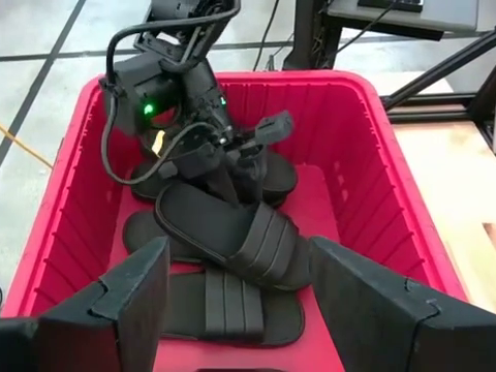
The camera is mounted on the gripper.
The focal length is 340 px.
- Measuring the textured footbed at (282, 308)'s sideways offset from the gripper along the camera's right-to-left axis, is it positive or negative?
- Negative
- Should a hand pushing the textured footbed toward the gripper rest on its right side, camera's view?
- Yes
